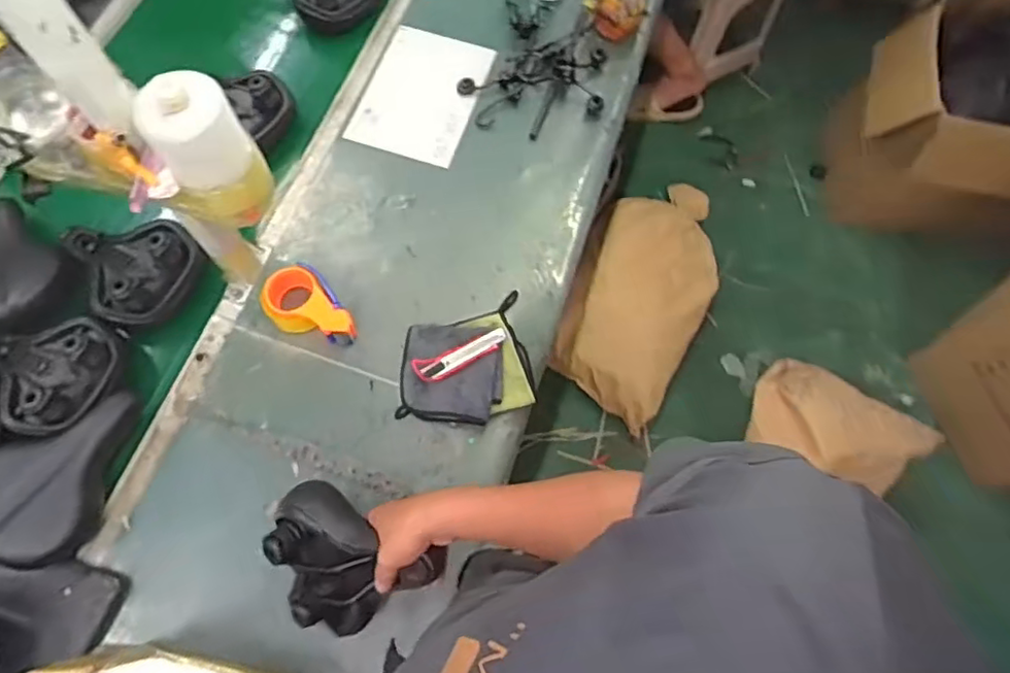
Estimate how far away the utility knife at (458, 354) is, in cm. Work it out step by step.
Edges: (413, 371), (506, 337)
Real span across the view ≈ 15.5 cm
Span in the image = sqrt((506 - 413)^2 + (371 - 337)^2) = 99 px
Focal length ≈ 630 px
Depth = focal length * real span / span in the image = 630 * 15.5 / 99 = 98.6 cm
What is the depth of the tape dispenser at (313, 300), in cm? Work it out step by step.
Edges: (282, 267), (347, 343)
Real span across the view ≈ 16.1 cm
Span in the image = sqrt((347 - 282)^2 + (343 - 267)^2) = 100 px
Depth = focal length * real span / span in the image = 630 * 16.1 / 100 = 101.4 cm
